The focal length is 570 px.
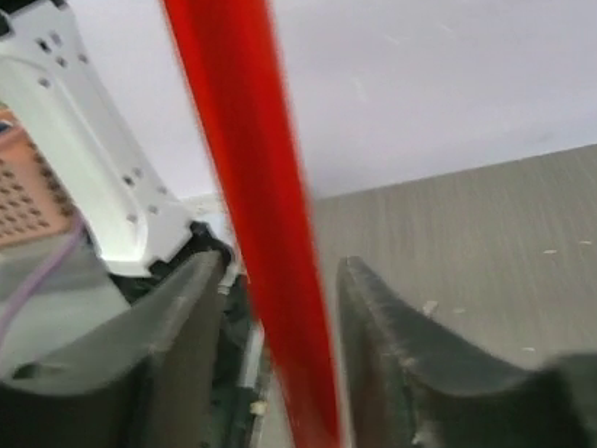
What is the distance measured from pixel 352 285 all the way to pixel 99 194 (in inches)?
12.45

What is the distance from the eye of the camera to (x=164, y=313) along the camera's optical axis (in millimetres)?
100

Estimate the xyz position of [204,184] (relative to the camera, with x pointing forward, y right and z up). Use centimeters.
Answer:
(80.3, -13.3, 5.7)

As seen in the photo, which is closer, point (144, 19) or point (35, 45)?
point (35, 45)

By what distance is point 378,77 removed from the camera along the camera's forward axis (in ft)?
2.230

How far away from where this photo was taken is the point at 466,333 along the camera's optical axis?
0.480m

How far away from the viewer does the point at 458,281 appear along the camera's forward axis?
0.530m

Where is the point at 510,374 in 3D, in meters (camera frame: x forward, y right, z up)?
(0.073, 0.027, -0.019)

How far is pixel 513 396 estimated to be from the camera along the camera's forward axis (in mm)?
43

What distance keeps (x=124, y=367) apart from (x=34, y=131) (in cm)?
34.5

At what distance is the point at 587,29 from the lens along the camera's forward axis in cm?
61.7

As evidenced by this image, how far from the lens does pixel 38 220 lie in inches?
32.82

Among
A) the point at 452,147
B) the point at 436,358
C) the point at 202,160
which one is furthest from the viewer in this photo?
the point at 202,160

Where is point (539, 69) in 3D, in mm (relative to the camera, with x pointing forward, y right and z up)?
(649, 276, 177)

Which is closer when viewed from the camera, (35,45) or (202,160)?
(35,45)

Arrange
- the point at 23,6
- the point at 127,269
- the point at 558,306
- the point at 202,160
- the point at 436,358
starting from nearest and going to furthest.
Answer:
the point at 436,358 < the point at 23,6 < the point at 127,269 < the point at 558,306 < the point at 202,160

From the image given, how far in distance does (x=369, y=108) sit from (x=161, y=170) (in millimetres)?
303

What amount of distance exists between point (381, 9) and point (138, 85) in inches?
12.53

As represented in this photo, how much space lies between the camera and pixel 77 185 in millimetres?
398

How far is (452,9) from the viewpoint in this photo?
0.621 m

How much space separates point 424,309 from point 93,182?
30.3 cm

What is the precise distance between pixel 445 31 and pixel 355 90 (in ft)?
0.408
